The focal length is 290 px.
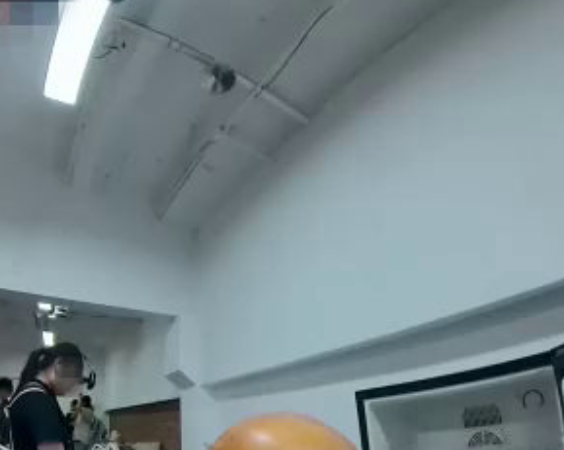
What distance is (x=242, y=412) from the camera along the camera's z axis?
186.3 centimetres

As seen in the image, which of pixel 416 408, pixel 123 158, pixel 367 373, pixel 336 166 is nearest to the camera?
pixel 416 408

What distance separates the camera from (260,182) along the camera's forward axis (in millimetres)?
2577

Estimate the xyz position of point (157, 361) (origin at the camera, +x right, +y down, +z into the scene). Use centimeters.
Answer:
(-149.0, 153.3, 300.8)

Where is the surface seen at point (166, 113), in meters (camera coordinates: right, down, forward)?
(-0.918, -0.952, 2.412)

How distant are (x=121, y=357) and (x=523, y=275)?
485.3 centimetres

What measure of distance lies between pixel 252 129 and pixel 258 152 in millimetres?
200

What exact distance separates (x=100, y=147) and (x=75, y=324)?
3660 mm

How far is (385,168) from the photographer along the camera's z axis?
157.0 centimetres

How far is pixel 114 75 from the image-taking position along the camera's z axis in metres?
1.967

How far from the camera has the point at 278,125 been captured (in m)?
2.444

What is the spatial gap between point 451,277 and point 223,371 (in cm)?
175.3

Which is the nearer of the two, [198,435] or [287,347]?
[287,347]

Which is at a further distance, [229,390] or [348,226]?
[229,390]

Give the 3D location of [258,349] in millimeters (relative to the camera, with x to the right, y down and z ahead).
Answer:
(-155, 821, 1829)

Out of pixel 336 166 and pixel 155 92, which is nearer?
pixel 336 166

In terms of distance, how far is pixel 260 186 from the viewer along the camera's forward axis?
2556 millimetres

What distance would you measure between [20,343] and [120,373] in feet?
6.458

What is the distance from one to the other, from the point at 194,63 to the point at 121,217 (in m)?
1.585

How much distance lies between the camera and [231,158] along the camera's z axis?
2.703m

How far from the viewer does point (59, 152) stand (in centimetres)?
249.4

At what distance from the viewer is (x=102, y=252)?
2434mm

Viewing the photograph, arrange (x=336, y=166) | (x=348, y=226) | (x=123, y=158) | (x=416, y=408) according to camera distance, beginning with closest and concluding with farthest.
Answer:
(x=416, y=408)
(x=348, y=226)
(x=336, y=166)
(x=123, y=158)
